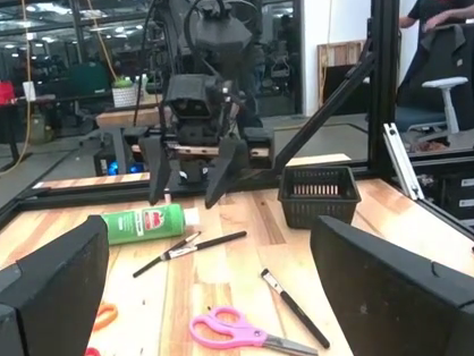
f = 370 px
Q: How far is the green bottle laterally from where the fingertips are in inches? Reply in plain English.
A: Compared with the fingertips, the green bottle sits off to the side by 2.2 inches to the left.
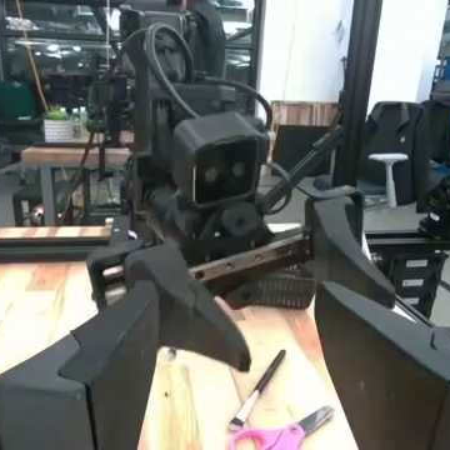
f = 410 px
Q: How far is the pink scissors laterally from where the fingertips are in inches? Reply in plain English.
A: Compared with the fingertips, the pink scissors sits off to the side by 2.7 inches to the right.
